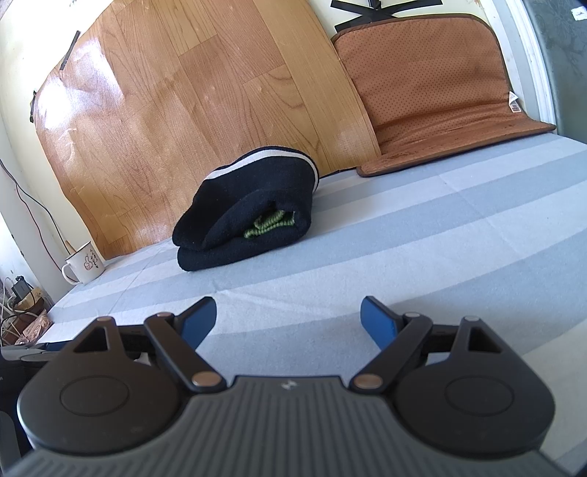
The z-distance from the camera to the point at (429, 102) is 36.2 centimeters.
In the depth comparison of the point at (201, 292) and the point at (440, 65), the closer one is the point at (201, 292).
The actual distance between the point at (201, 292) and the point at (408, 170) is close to 27.5 centimeters.
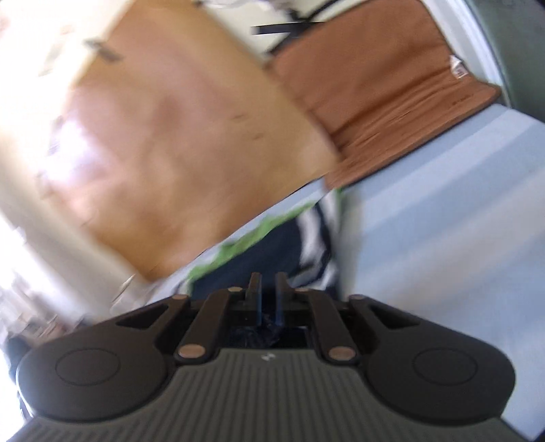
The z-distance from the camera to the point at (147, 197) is 59.0 centimeters.
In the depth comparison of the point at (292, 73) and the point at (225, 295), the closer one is the point at (225, 295).
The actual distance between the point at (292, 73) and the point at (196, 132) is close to 22.2 centimeters.
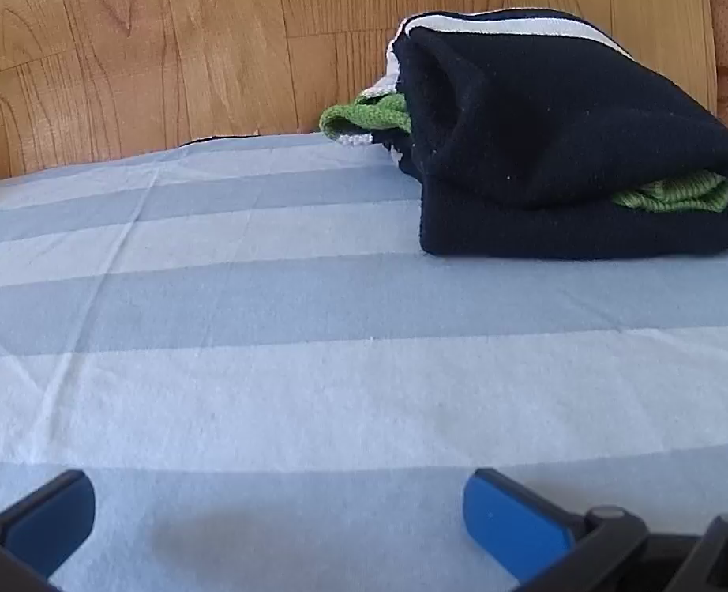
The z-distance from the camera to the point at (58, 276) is 27.8 centimeters.
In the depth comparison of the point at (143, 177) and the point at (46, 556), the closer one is the point at (46, 556).
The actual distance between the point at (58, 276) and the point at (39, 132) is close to 25.4 centimeters.
